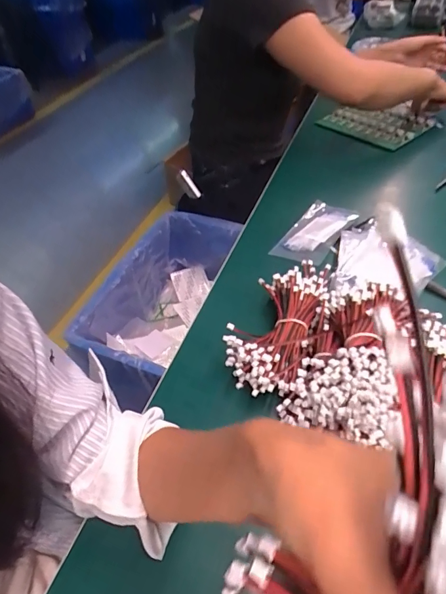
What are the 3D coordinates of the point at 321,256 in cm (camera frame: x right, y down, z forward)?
(13.6, -5.7, 54.2)

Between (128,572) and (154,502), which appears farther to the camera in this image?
(128,572)

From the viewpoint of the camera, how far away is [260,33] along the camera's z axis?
65.3 centimetres

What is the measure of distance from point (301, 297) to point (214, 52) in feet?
2.074

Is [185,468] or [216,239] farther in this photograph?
[216,239]

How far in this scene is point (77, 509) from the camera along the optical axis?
31.7cm

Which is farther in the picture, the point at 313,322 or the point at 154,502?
the point at 313,322

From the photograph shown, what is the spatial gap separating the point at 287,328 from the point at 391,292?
120 mm

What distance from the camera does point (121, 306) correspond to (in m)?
0.785

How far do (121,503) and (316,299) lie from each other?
0.288 m

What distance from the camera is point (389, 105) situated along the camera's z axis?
77.8cm

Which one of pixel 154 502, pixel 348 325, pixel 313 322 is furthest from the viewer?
pixel 313 322

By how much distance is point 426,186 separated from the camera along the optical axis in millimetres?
672

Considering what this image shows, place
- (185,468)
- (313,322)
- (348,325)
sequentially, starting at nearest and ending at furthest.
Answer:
(185,468), (348,325), (313,322)

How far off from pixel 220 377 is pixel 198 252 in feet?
1.693

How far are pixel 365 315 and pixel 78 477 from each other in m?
0.297

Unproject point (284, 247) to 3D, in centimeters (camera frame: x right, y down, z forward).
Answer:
(9.0, -7.2, 57.3)

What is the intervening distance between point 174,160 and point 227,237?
2.544 feet

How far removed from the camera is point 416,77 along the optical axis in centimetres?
70.3

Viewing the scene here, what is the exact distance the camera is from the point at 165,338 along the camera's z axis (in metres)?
0.821

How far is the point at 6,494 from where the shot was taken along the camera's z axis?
0.793ft

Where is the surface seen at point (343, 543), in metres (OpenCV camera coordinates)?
(0.034, 0.069, 0.110)

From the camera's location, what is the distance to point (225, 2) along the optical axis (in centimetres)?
75.0
